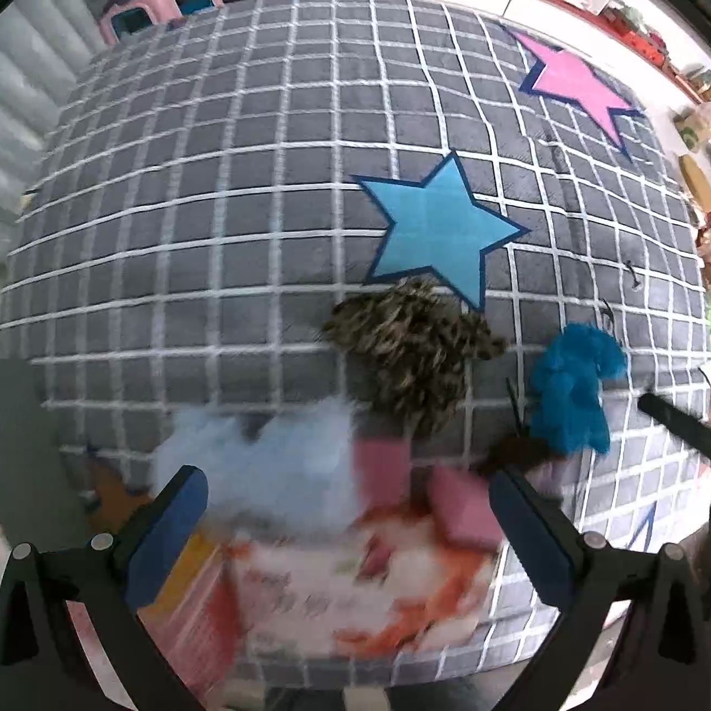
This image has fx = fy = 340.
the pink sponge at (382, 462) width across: 3.8 centimeters
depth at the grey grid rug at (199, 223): 22.5 centimeters
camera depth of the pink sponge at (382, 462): 23.1 centimeters
